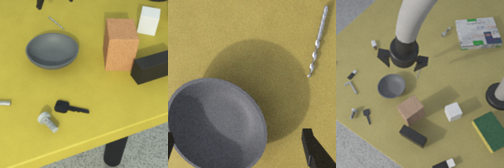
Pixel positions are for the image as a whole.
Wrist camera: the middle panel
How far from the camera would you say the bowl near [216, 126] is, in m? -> 0.238
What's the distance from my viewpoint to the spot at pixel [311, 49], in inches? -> 7.9
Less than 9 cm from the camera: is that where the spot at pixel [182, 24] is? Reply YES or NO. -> NO
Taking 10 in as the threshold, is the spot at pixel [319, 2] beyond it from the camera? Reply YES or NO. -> NO
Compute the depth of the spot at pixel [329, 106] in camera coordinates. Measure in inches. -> 8.3
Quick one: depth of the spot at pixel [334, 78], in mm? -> 203
